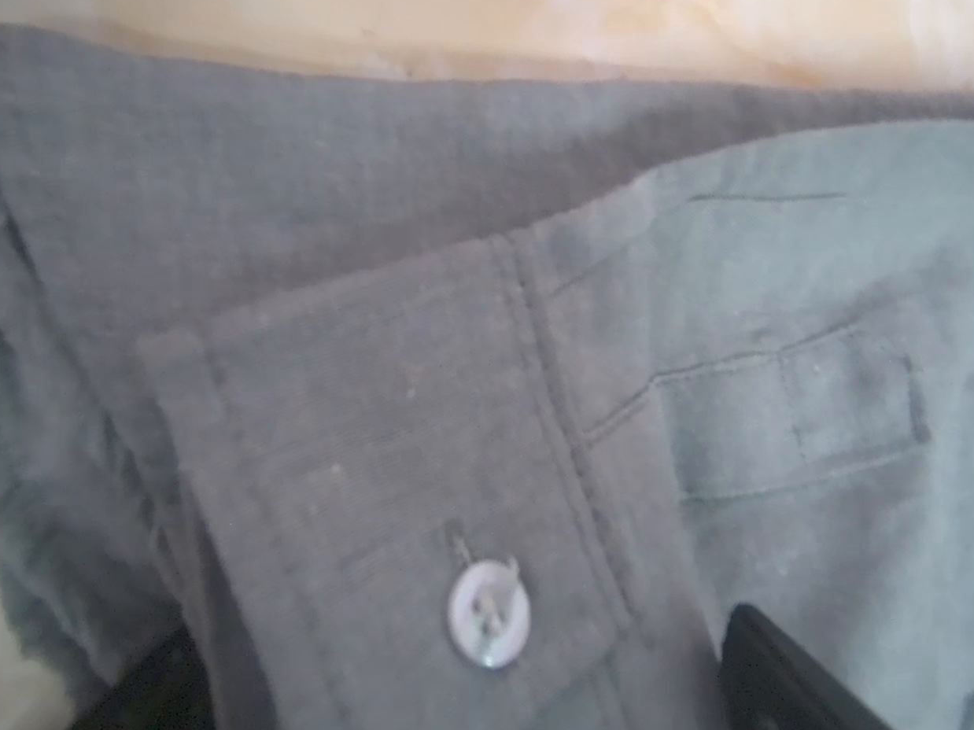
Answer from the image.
the cloth @ (843, 376) left-right relation to gripper:
right
in-hand camera vertical offset from the gripper's centerline to the pale button:
0.7 in up
the pale button lateral offset from jaws:
0.1 in right
camera-to-cloth @ (843, 376) distance:
4.8 in
